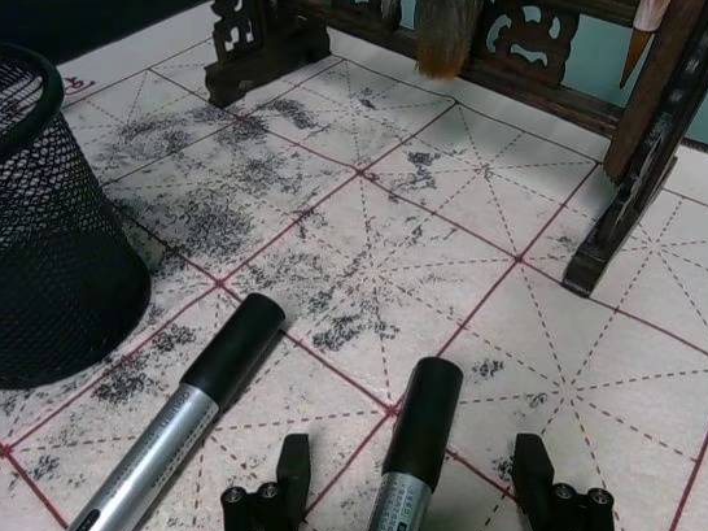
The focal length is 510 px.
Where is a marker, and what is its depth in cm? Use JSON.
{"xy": [223, 369], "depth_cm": 18.9}
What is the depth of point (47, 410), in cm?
19.4
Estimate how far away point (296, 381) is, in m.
0.204
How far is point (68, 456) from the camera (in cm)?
18.3
